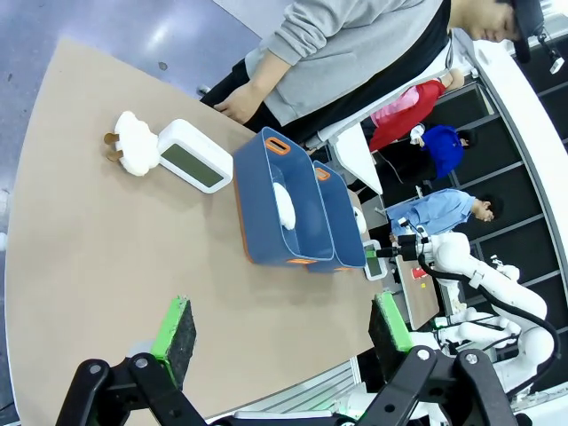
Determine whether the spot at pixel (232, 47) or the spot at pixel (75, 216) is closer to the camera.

spot at pixel (75, 216)

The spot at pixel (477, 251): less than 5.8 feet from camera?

No.

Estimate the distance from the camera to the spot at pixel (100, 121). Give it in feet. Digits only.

1.4

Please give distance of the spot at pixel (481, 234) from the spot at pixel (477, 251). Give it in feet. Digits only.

0.7

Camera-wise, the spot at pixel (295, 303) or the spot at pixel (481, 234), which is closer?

spot at pixel (295, 303)

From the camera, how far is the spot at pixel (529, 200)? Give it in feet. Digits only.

10.2

